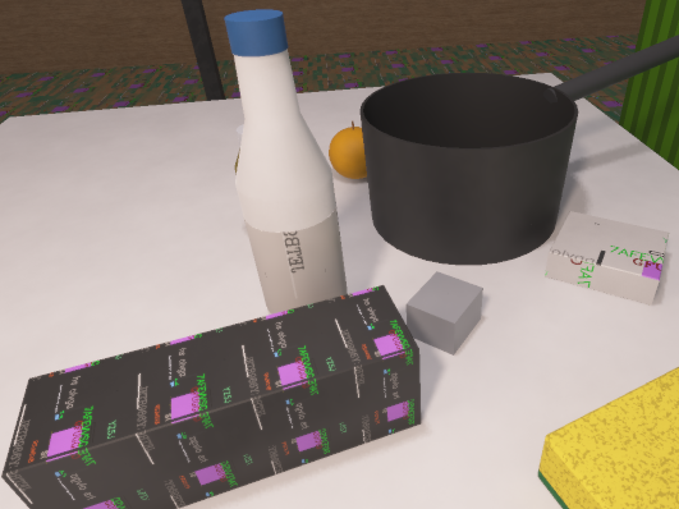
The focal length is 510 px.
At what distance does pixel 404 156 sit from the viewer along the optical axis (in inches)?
16.47

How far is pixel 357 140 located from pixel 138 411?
0.386m

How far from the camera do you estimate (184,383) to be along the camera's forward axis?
0.288m

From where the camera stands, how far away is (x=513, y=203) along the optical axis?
16.49 inches

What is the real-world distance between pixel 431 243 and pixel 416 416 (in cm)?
17.8

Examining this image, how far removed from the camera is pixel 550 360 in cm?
35.6

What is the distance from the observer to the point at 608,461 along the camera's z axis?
250 millimetres

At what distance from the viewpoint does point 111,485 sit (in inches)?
11.02

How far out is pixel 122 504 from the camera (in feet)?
0.952

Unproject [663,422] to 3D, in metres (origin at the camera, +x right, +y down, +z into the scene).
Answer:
(0.178, 0.093, 0.262)

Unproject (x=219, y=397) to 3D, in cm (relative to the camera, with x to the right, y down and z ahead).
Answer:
(-6.1, 7.4, 27.7)

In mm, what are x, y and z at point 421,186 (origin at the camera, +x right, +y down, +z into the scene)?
(70, -58, 424)

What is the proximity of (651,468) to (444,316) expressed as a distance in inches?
6.21

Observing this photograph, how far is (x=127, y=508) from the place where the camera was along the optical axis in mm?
293

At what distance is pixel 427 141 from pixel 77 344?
398 mm

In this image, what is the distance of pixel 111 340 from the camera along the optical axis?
43.1 centimetres

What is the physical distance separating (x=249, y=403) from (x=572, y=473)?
0.559ft
